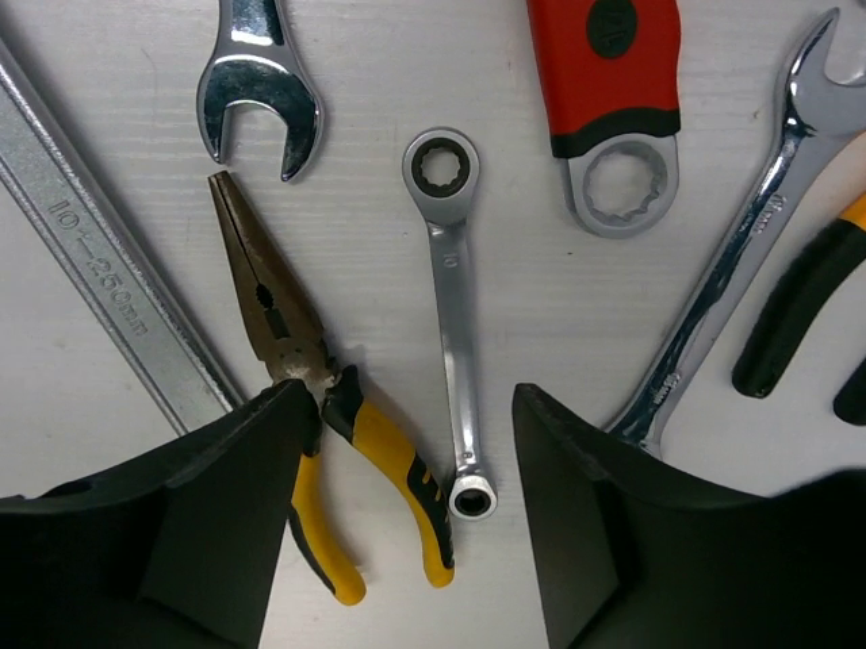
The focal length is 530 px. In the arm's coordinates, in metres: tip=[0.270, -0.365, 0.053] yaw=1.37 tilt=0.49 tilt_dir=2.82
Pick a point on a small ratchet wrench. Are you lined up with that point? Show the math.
Small ratchet wrench: pixel (449, 326)
Going straight down, the gripper lands at: (406, 351)
Error right in the picture ~ 0.014 m
Error up in the picture ~ 0.009 m
Picture right, in the arm's axes = (cos(yaw), sin(yaw)) = (cos(1.37), sin(1.37)) = (0.199, 0.980)
Picture up, in the arm's axes = (-sin(yaw), cos(yaw)) = (-0.980, 0.199)
Move = error right * picture right + error up * picture up = 0.014 * (0.199, 0.980) + 0.009 * (-0.980, 0.199) = (-0.006, 0.016) m
Goal = tip + move = (0.270, -0.365) + (-0.006, 0.016) = (0.264, -0.349) m
Distance to move = sqrt((-0.006)**2 + 0.016**2) = 0.017 m
Lined up (within 0.02 m)? 0.017 < 0.02, so yes
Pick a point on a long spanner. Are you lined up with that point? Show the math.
Long spanner: pixel (731, 258)
Going straight down, the gripper lands at: (406, 351)
Error right in the picture ~ 0.099 m
Error up in the picture ~ 0.032 m
Picture right, in the arm's axes = (cos(yaw), sin(yaw)) = (cos(1.37), sin(1.37)) = (0.199, 0.980)
Picture up, in the arm's axes = (-sin(yaw), cos(yaw)) = (-0.980, 0.199)
Move = error right * picture right + error up * picture up = 0.099 * (0.199, 0.980) + 0.032 * (-0.980, 0.199) = (-0.012, 0.103) m
Goal = tip + move = (0.270, -0.365) + (-0.012, 0.103) = (0.258, -0.262) m
Distance to move = sqrt((-0.012)**2 + 0.103**2) = 0.104 m
Lined up (within 0.02 m)? 0.104 >= 0.02, so no
